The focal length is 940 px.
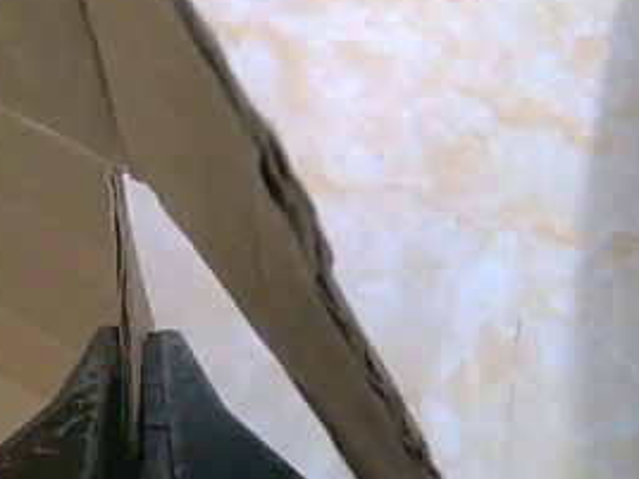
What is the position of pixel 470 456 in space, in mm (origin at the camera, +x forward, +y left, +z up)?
(395, -60, -88)

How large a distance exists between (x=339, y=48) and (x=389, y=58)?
0.080 feet

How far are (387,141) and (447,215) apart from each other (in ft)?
0.140

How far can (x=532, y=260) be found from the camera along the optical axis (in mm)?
436

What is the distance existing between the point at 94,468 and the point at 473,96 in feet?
1.292

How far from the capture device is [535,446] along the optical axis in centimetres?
40.5

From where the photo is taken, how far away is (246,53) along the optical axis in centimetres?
43.4

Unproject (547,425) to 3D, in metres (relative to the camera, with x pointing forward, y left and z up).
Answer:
(0.410, -0.093, -0.077)

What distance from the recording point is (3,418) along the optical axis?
33.2 cm

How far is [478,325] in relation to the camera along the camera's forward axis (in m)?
0.417

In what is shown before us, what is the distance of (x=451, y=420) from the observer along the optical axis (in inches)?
15.68

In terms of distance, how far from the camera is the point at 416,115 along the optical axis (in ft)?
1.466

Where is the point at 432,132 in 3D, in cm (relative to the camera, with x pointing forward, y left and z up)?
(44.6, -5.0, 4.9)

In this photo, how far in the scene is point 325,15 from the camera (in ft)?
1.489

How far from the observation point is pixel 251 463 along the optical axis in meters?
0.092
